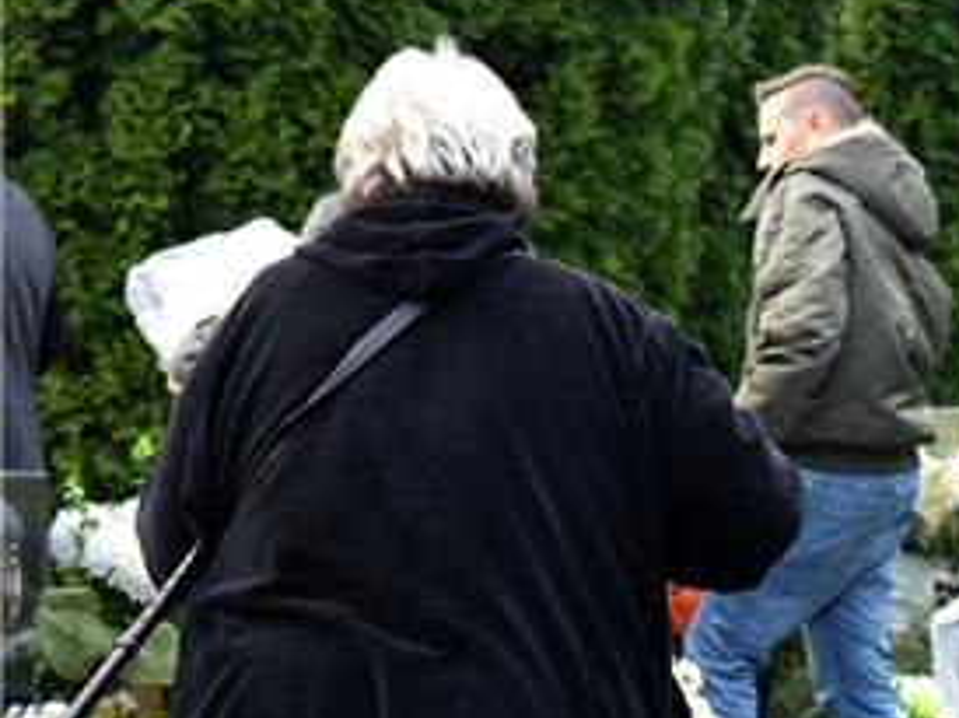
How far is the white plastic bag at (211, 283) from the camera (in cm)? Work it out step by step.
Edges: (144, 341), (274, 219)
Actual size: about 26.5 cm
Apparent size = sqrt((274 - 144)^2 + (341 - 219)^2) = 178 px
Focal length: about 8250 px
Distance from the camera = focal length * actual size / apparent size = 8250 * 26.5 / 178 = 1228.2 cm
